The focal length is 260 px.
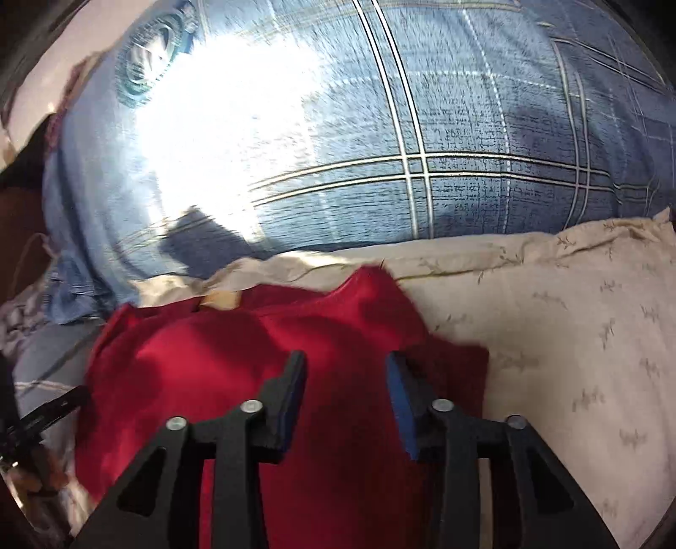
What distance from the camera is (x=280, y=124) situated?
182 millimetres

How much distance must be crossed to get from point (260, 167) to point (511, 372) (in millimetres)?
244

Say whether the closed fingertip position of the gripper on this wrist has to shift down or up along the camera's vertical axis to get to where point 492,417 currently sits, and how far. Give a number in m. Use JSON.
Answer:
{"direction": "down", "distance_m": 0.032}

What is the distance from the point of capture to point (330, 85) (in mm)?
159

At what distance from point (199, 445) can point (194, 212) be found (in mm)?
246

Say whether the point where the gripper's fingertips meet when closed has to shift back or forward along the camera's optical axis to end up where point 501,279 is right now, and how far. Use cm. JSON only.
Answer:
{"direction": "forward", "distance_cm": 3.6}

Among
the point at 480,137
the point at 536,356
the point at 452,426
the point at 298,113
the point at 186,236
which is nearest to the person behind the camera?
the point at 452,426

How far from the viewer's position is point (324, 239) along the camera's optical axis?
0.236 m

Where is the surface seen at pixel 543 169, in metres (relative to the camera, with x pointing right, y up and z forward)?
(0.163, 0.096, 0.149)

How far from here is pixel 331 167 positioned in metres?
0.195

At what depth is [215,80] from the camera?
0.535 ft

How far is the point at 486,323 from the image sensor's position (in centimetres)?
14.7

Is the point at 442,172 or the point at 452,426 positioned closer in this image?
the point at 452,426

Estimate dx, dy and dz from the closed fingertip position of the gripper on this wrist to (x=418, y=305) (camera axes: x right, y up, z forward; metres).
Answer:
(0.051, 0.023, 0.047)

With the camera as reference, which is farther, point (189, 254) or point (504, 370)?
point (189, 254)

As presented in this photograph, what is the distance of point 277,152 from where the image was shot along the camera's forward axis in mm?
195

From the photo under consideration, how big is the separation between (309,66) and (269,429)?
236 millimetres

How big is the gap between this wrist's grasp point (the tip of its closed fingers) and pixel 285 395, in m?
0.051

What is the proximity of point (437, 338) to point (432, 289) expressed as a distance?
0.046m

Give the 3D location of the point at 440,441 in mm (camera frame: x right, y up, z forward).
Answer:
(29, -47, 64)

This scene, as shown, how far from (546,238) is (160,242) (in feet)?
1.388

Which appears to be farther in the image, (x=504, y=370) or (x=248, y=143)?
(x=248, y=143)

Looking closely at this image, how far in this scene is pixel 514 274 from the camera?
0.165 metres

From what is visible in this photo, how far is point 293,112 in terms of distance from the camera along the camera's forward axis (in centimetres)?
17.5

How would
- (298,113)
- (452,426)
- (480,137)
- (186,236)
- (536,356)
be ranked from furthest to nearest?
(186,236) → (298,113) → (480,137) → (536,356) → (452,426)

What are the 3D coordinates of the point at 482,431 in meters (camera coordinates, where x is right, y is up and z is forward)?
(0.045, -0.047, 0.065)

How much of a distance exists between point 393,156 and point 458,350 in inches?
5.83
